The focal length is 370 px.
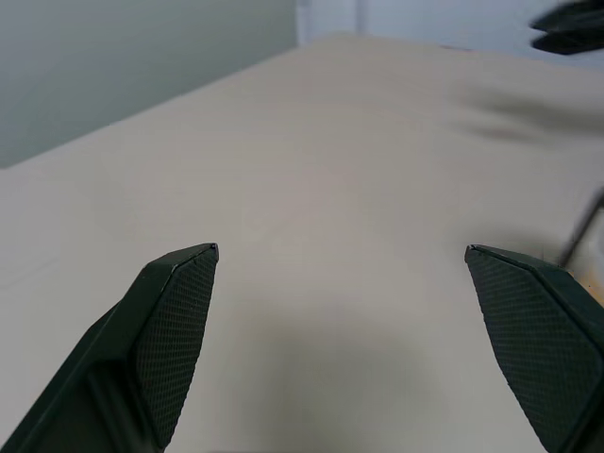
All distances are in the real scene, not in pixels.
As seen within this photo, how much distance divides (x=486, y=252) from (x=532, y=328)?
0.024 meters

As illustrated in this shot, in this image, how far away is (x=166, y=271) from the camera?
0.075 m

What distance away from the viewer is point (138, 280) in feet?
0.240

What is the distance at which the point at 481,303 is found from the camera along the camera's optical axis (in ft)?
0.313

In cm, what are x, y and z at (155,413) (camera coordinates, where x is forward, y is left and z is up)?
(6.4, 2.6, -3.2)

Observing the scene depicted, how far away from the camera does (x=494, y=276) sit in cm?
8.9

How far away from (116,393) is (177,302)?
0.020 meters

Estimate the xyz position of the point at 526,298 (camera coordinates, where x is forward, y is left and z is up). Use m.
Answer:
(0.076, -0.046, -0.014)

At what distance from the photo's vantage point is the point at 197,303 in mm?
87

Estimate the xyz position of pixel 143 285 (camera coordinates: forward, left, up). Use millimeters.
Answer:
(71, 30, -11)

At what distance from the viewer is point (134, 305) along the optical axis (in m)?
0.066

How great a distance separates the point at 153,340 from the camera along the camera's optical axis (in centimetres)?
6.3

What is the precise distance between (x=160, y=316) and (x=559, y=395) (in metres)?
0.072

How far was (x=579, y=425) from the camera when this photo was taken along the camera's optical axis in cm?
6.1

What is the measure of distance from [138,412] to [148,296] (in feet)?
0.064

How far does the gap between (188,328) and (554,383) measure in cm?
7.2

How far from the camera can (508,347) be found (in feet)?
0.271
